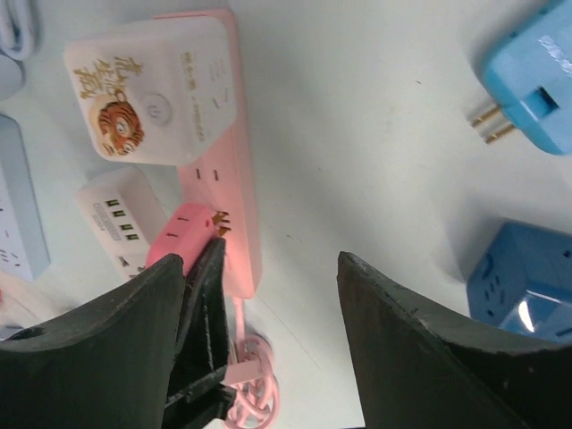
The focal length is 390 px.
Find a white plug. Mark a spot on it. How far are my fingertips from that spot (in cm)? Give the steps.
Where the fingertips would meet: at (259, 260), depth ≈ 14.9 cm
White plug: at (148, 69), depth ≈ 15.4 cm
Forward = object depth - fingertip depth = 15.4 - 14.9 = 0.5 cm
Right of the fingertips ≈ -4.5 cm
Down from the fingertips ≈ -7.6 cm
Distance = √(forward² + right² + down²) = √(0.5² + (-4.5)² + (-7.6)²) = 8.8 cm
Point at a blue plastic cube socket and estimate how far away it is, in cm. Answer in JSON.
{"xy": [559, 69], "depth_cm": 16.9}
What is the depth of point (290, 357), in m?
0.372
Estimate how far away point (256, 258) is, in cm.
29.3
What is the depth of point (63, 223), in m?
0.366
